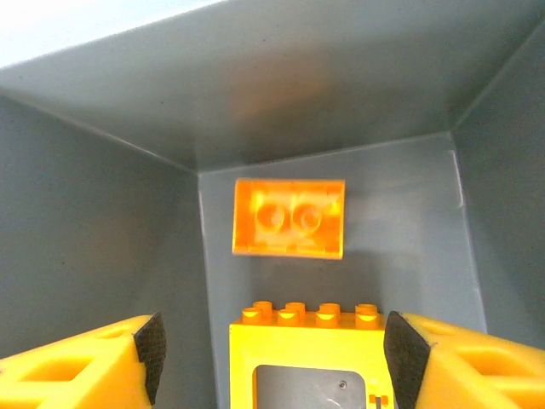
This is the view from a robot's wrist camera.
| Euclidean distance to the orange brick from fingertips | 0.062 meters |
| L/R of the deep grey bin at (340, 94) w.r.t. gripper | Right |
| the deep grey bin distance from lens | 0.103 meters |
| the deep grey bin up/down offset (gripper frame) | 0.058 meters up |
